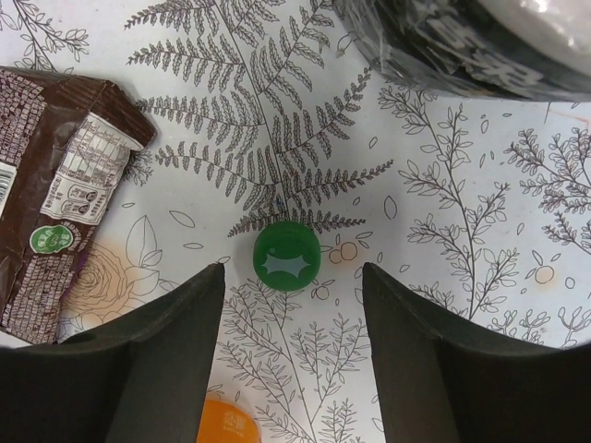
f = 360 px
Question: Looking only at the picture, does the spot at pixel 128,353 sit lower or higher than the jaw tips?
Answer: lower

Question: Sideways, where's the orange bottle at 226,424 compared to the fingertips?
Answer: left by 3.2 centimetres

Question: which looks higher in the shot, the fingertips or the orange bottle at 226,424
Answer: the fingertips

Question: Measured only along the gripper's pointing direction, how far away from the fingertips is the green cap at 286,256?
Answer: 0.7 centimetres

